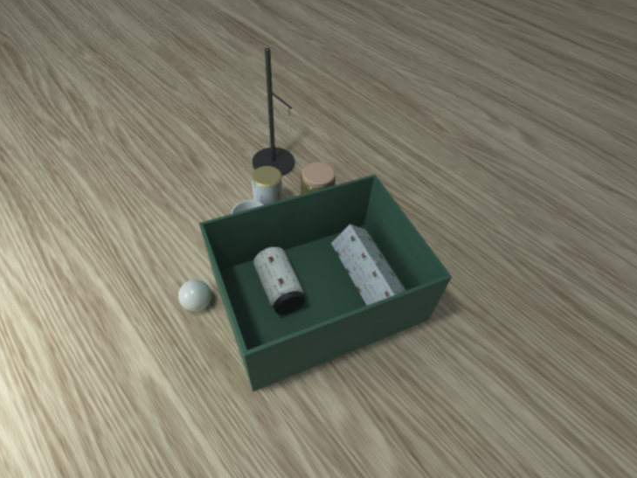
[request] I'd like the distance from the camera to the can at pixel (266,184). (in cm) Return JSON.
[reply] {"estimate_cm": 98.1}
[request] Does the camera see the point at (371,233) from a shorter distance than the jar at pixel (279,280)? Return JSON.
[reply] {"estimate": false}
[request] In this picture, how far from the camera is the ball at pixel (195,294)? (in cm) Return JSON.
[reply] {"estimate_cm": 83.9}
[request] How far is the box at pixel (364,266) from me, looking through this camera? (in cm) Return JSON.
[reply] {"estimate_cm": 88.5}
